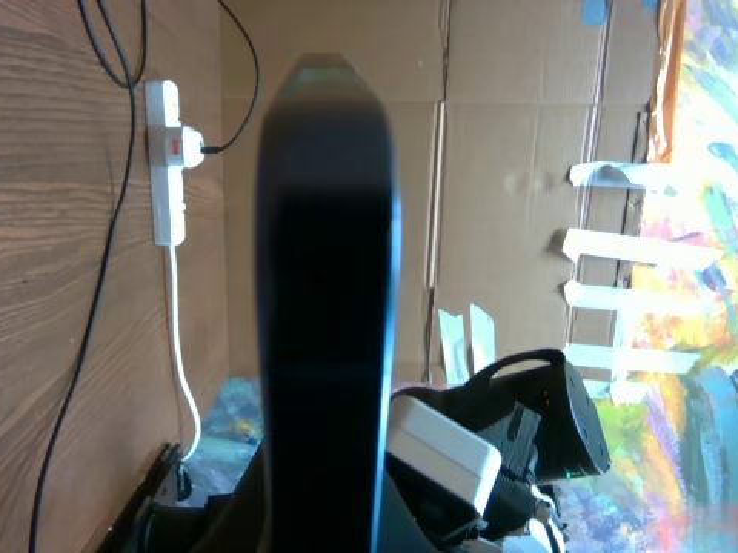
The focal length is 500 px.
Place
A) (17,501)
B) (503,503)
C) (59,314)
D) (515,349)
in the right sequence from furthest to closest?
1. (515,349)
2. (59,314)
3. (17,501)
4. (503,503)

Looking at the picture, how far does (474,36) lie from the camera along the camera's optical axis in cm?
98.4

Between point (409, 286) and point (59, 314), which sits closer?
point (59, 314)

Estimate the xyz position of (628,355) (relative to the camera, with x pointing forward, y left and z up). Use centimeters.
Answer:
(115.2, -57.2, -17.6)

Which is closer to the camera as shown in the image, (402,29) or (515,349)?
(402,29)

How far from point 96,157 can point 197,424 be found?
18.00 inches

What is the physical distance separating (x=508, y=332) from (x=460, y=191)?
12.93 inches

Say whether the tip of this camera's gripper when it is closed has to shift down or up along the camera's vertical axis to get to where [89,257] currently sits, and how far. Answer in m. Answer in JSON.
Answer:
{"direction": "up", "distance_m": 0.052}

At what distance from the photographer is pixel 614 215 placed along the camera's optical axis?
1.080 m

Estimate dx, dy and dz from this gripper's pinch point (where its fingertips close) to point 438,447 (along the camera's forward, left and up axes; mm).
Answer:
(80, -33, -25)

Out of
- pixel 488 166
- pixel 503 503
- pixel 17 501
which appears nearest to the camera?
pixel 503 503

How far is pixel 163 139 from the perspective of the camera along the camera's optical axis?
58.9cm

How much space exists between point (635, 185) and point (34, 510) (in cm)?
113.2

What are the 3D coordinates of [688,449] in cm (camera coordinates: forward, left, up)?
(121.4, -73.8, -40.2)

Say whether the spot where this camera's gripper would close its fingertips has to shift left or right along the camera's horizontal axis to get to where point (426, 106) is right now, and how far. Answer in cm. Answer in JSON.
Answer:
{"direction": "right", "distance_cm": 12.1}

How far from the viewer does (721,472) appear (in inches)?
48.49

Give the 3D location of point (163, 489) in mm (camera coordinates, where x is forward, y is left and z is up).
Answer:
(615, 261, -271)

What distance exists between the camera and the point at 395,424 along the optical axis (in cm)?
17.7

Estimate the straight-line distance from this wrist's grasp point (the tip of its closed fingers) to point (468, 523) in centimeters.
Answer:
9.5

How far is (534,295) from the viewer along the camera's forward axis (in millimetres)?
1106

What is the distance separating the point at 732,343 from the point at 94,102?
131.4cm

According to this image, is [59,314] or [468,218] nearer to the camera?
[59,314]

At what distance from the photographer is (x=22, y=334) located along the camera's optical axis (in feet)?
1.169

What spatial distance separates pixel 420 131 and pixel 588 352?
611 millimetres

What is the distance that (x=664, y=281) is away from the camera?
3.674 ft

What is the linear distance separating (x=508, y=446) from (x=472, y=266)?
2.965 ft

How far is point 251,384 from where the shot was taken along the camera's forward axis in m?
1.121
